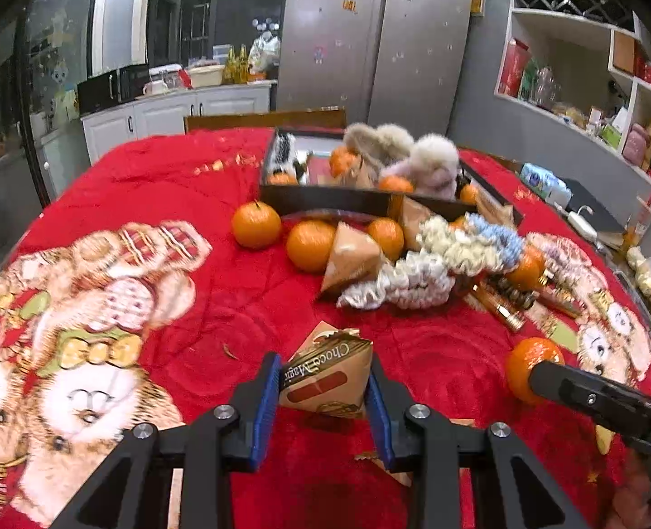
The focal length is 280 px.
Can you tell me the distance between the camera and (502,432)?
0.059 m

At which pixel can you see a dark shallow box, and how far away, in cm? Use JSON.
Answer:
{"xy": [319, 198], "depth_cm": 25.1}

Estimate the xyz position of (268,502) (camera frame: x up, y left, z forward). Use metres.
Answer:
(-0.109, 0.026, 0.091)

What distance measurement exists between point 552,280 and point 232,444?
35.0 cm

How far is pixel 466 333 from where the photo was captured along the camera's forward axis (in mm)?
184

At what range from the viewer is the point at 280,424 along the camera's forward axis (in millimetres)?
124

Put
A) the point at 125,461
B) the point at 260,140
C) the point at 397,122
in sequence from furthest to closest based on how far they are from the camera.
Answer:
the point at 397,122, the point at 260,140, the point at 125,461

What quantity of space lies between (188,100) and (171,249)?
1642 millimetres

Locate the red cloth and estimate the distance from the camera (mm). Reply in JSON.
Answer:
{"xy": [251, 293], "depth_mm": 190}

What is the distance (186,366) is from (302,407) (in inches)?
3.14

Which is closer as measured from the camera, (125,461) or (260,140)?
(125,461)

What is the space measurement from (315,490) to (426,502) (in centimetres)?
8.3

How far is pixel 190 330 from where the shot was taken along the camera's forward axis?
159 millimetres

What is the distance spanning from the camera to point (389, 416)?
0.247ft

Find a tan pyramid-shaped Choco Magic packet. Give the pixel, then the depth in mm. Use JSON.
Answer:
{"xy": [326, 380], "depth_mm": 102}

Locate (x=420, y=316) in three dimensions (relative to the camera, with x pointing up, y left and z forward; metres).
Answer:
(-0.037, -0.069, 0.191)

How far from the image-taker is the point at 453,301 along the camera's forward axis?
20.8cm

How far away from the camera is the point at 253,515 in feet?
0.277

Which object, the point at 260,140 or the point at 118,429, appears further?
the point at 260,140

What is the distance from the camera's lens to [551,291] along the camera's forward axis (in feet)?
0.757
